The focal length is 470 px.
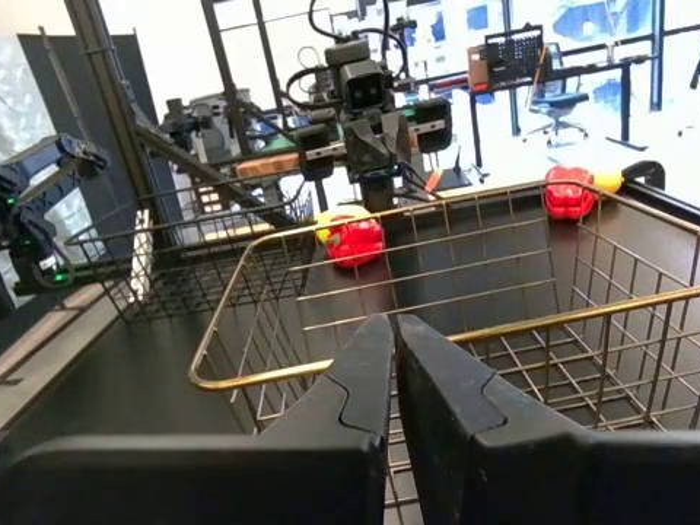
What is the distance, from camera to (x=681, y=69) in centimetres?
343.2

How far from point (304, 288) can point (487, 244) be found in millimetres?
236

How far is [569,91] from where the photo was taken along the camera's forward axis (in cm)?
335.8

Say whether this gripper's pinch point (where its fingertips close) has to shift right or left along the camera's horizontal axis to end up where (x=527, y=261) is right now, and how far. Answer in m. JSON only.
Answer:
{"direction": "right", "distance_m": 0.185}

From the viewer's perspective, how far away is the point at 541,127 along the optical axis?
3.280m

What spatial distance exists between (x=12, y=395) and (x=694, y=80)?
440.7 cm

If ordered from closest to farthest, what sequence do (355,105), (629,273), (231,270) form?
(629,273) → (355,105) → (231,270)

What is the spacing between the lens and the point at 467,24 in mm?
3250

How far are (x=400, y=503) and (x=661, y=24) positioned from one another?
13.741ft

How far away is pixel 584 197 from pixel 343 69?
34.5cm

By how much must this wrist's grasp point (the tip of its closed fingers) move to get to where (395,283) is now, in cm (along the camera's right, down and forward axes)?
(4.0, 0.6, 43.5)

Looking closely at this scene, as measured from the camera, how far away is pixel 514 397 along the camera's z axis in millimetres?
68

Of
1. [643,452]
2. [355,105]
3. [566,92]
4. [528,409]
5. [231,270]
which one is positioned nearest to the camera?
[643,452]

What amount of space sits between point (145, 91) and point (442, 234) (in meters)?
1.442

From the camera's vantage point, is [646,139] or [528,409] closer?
[528,409]

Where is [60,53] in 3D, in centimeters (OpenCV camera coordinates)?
(-96.8, -70.0, 159.4)

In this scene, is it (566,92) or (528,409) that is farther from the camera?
(566,92)

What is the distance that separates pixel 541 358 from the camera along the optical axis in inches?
14.55

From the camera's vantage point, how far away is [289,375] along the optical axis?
0.685 feet

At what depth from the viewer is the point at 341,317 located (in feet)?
1.646

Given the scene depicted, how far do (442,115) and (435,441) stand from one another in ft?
1.768

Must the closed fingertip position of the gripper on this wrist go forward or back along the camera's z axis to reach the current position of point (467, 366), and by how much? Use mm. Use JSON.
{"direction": "back", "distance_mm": 31}

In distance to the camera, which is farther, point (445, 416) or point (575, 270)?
point (575, 270)

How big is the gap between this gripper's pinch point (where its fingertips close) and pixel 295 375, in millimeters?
111

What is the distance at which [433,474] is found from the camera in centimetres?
7.6

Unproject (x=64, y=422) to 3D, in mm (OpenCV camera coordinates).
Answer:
(-258, 145, 431)

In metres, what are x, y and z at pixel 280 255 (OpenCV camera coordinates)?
(-0.105, -0.010, 0.729)
